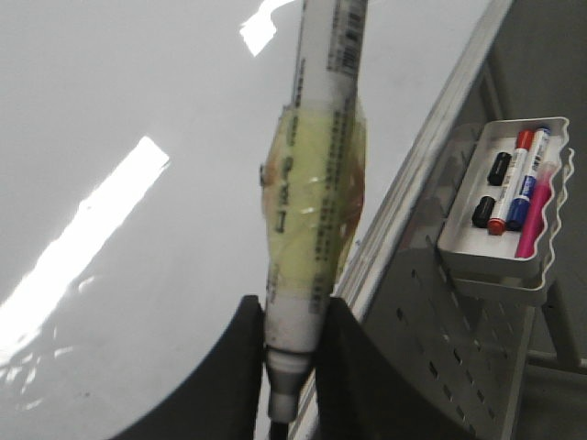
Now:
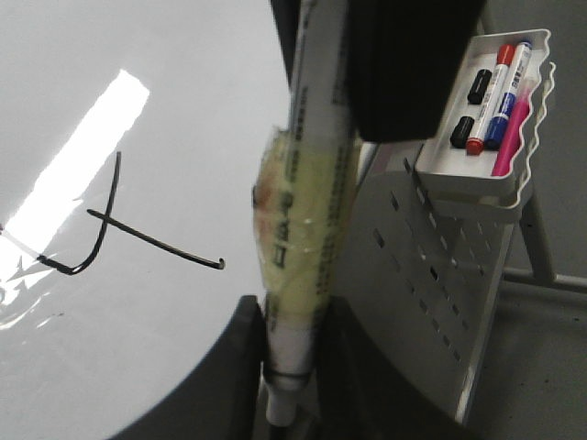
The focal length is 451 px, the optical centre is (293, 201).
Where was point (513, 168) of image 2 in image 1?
[537, 250]
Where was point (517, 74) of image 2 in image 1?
[537, 158]
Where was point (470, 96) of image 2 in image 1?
[490, 177]
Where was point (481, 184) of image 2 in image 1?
[503, 265]
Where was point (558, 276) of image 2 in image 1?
[583, 360]
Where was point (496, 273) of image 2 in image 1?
[520, 357]
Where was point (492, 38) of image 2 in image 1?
[510, 123]
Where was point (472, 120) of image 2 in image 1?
[493, 200]
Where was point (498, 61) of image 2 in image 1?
[517, 145]
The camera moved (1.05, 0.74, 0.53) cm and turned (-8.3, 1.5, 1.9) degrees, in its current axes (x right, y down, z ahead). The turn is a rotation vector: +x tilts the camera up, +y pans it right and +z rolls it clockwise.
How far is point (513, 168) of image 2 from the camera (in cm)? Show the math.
Match in image 1: (537, 250)
Lens distortion: small
Without the rotation = (537, 250) rotated by (8.3, -1.5, -1.9) degrees = (521, 176)
Shift in x = 521 - 513 = 8 px, too small to triangulate
Estimated depth: about 40.3 cm
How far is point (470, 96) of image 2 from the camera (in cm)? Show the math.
Match in image 1: (490, 177)
Lens distortion: small
Without the rotation = (490, 177) rotated by (8.3, -1.5, -1.9) degrees = (478, 105)
Shift in y = 105 - 96 = 9 px, too small to triangulate
Estimated depth: about 48.9 cm
